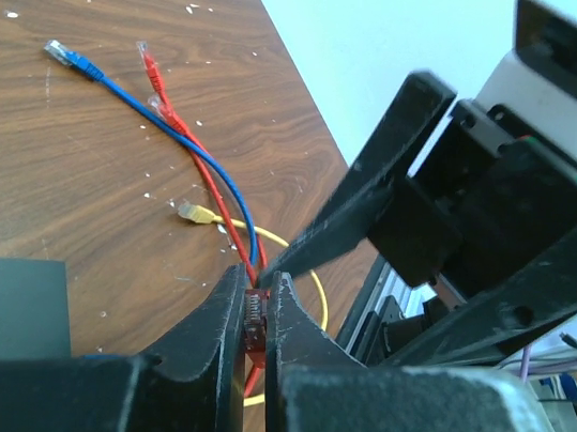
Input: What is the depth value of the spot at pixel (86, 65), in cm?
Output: 32.1
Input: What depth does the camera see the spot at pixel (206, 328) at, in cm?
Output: 9.2
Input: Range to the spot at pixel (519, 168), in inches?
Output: 6.3
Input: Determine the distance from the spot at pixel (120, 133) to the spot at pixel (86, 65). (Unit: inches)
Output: 2.2
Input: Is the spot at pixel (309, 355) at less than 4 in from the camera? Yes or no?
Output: yes
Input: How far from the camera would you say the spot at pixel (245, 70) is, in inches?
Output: 22.6
